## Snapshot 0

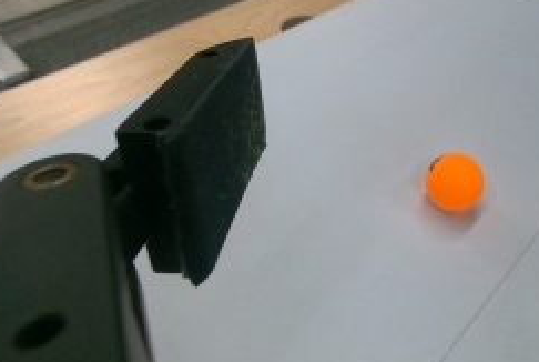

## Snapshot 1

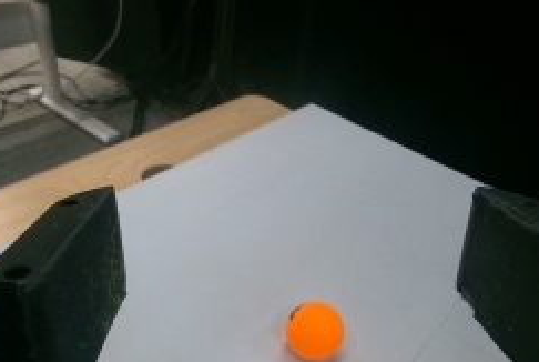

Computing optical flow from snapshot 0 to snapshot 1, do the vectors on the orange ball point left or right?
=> left
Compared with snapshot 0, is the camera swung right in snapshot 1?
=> yes
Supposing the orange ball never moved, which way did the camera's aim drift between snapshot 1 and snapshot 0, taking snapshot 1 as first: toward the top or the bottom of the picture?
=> the bottom
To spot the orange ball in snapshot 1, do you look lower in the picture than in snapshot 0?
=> yes
